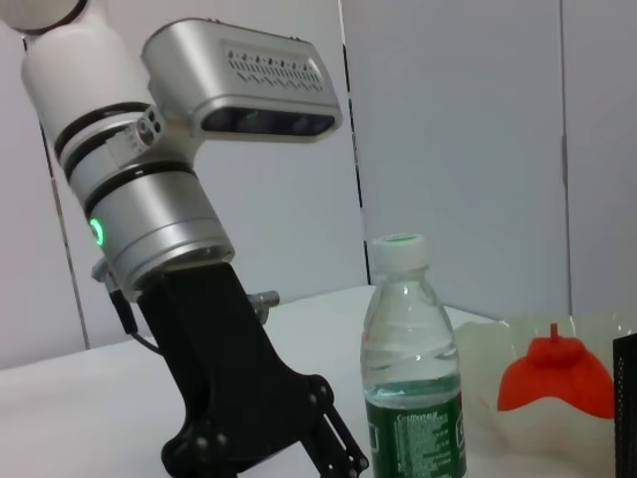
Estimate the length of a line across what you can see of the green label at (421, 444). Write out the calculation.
Real size ~ 5.8 cm
Opposite edges: (371, 449), (464, 441)
Size in the image = sqrt((464 - 371)**2 + (449 - 441)**2) = 93 px
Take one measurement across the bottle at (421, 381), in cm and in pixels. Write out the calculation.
Real size ~ 5.9 cm
Opposite edges: (363, 388), (460, 378)
Size in the image = sqrt((460 - 363)**2 + (388 - 378)**2) = 98 px
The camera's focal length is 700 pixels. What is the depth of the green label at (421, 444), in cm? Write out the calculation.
Distance = focal length * real size / size in the image = 700 * 5.8 / 93 = 43.7 cm
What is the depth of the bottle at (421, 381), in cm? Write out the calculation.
Distance = focal length * real size / size in the image = 700 * 5.9 / 98 = 42.1 cm
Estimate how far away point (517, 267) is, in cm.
79.0
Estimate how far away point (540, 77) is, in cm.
70.0
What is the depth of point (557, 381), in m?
0.516
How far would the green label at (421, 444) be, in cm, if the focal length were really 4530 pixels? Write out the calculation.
Distance = focal length * real size / size in the image = 4530 * 5.8 / 93 = 282.5 cm
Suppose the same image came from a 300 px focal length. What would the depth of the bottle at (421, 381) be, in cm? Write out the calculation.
Distance = focal length * real size / size in the image = 300 * 5.9 / 98 = 18.1 cm
